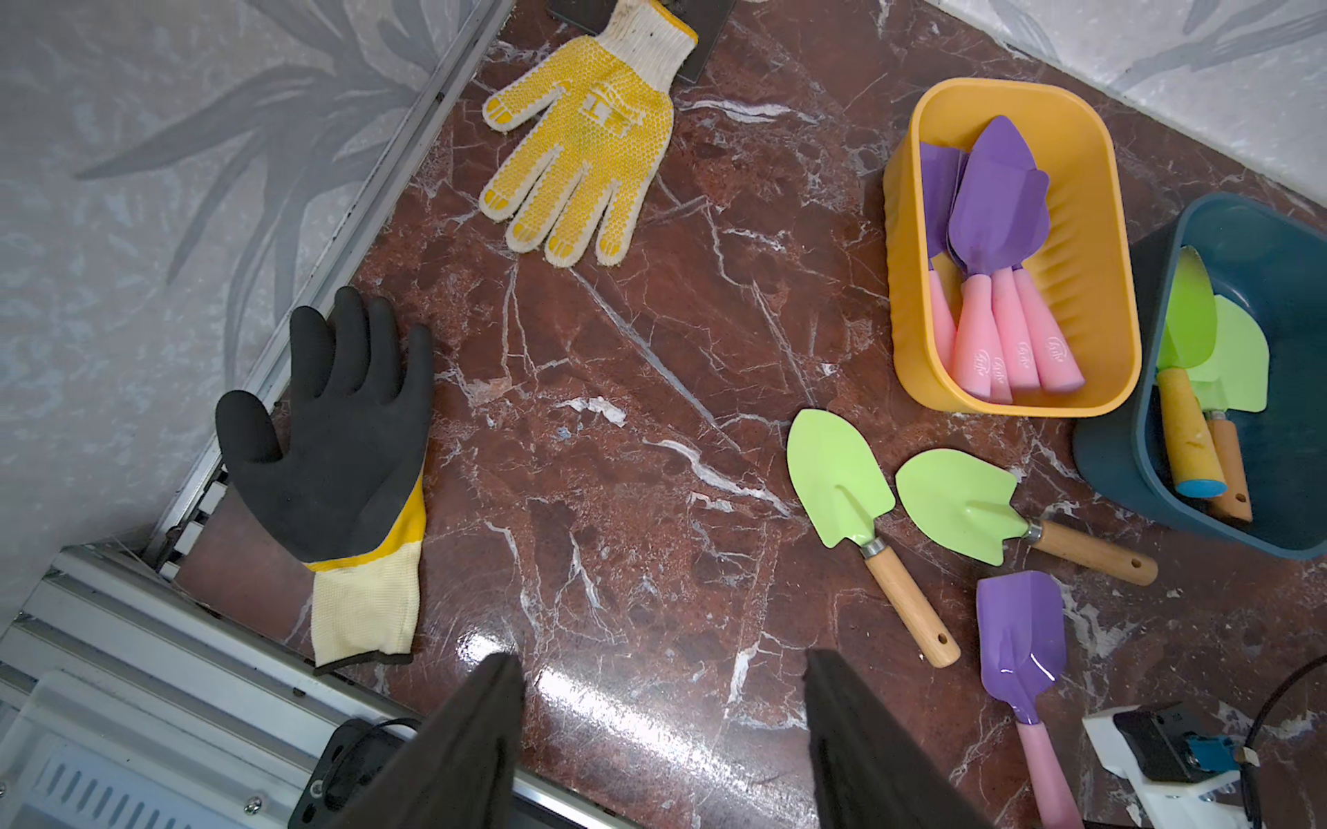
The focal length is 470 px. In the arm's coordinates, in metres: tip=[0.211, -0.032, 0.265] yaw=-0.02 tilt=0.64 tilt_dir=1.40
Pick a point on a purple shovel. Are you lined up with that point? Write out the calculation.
Purple shovel: at (1020, 606)
Going straight down, the gripper lands at: (623, 545)
Offset right in the image ≈ 0.290 m
Offset up in the image ≈ -0.042 m
Image right, in the arm's axes = (cos(yaw), sin(yaw)) = (cos(-0.02), sin(-0.02)) = (1.000, -0.020)
Image up, in the arm's axes = (-sin(yaw), cos(yaw)) = (0.020, 1.000)
Move = offset right * image right + offset up * image up = 0.290 * (1.000, -0.020) + (-0.042) * (0.020, 1.000) = (0.289, -0.048) m
Goal = tip + move = (0.211, -0.032) + (0.289, -0.048) = (0.500, -0.080) m
Length of the move = sqrt(0.289^2 + (-0.048)^2) = 0.293 m
Lined up (within 0.02 m)? 0.293 >= 0.02, so no
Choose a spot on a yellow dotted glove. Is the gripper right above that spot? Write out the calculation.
Yellow dotted glove: at (582, 165)
Going straight down, the gripper lands at: (623, 545)
Offset right in the image ≈ -0.036 m
Offset up in the image ≈ 0.287 m
Image right, in the arm's axes = (cos(yaw), sin(yaw)) = (cos(-0.02), sin(-0.02)) = (1.000, -0.020)
Image up, in the arm's axes = (-sin(yaw), cos(yaw)) = (0.020, 1.000)
Move = offset right * image right + offset up * image up = -0.036 * (1.000, -0.020) + 0.287 * (0.020, 1.000) = (-0.030, 0.288) m
Goal = tip + move = (0.211, -0.032) + (-0.030, 0.288) = (0.181, 0.256) m
Length of the move = sqrt((-0.030)^2 + 0.288^2) = 0.290 m
Lined up (within 0.02 m)? 0.290 >= 0.02, so no
